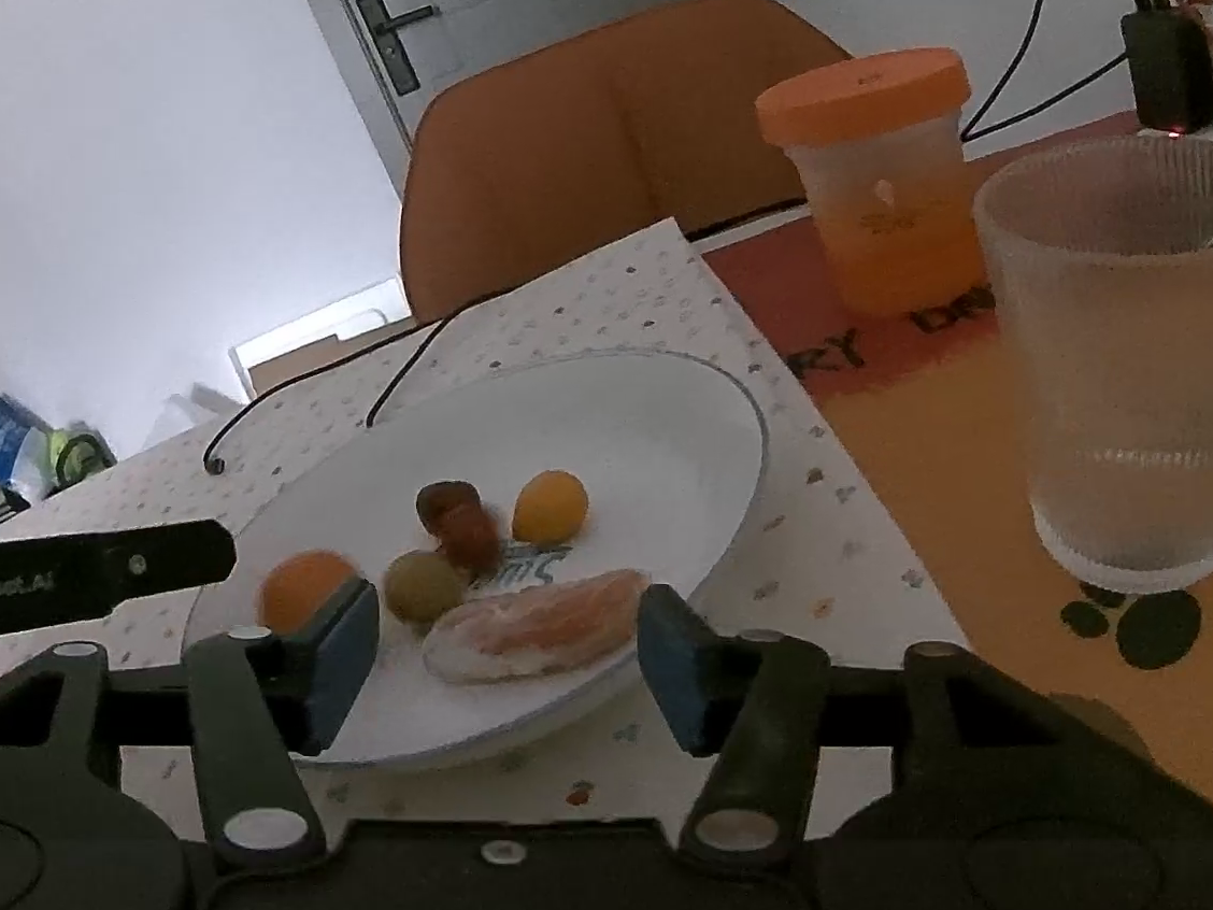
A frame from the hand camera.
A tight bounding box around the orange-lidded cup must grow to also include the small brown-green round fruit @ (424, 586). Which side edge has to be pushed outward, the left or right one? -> left
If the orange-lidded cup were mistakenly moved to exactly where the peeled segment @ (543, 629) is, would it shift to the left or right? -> left
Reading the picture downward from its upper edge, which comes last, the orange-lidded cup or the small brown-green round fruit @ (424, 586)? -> the small brown-green round fruit
